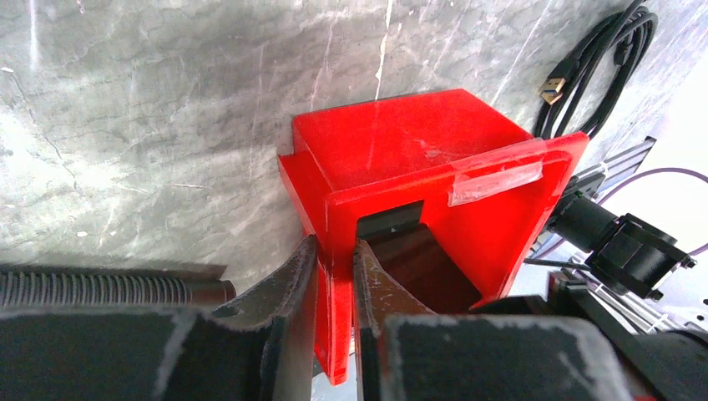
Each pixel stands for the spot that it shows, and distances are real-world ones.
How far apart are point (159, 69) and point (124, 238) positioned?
0.259 feet

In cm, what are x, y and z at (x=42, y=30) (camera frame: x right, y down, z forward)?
(-9.4, -5.2, 10.9)

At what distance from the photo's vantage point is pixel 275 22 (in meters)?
0.146

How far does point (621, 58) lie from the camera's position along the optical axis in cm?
34.0

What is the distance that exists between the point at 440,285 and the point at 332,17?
17.0cm

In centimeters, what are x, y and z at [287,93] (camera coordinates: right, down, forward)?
(-3.1, -5.1, 16.8)

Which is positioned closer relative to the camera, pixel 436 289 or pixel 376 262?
pixel 376 262

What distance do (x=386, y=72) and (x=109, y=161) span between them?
0.450 feet

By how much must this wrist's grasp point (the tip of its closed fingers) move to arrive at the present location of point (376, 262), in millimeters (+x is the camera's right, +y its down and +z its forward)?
(14, 1, -36)

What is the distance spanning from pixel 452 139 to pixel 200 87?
109 mm

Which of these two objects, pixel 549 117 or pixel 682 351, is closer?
pixel 682 351

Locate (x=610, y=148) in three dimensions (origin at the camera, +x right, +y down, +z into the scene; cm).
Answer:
(37.2, -7.8, 51.4)

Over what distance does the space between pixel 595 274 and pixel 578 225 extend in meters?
0.064

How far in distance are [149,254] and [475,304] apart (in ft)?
0.631

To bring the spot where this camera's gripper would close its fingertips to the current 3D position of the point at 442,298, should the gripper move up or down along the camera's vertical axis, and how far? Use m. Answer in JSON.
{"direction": "down", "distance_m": 0.044}

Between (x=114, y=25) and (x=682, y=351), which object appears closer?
(x=114, y=25)

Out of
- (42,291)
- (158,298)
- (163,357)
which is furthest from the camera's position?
(158,298)

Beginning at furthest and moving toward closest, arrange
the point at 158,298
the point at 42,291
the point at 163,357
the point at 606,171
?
the point at 606,171, the point at 158,298, the point at 42,291, the point at 163,357

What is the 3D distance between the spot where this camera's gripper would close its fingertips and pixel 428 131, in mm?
68

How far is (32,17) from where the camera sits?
4.16 inches

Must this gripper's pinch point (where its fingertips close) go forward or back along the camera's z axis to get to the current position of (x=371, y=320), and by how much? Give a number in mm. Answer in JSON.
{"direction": "back", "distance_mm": 80}

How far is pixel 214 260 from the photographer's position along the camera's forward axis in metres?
0.201

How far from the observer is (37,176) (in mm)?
129

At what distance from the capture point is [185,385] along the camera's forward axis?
0.035 meters

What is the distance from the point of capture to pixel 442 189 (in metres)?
0.136

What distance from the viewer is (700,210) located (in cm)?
61.2

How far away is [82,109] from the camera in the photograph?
0.125 metres
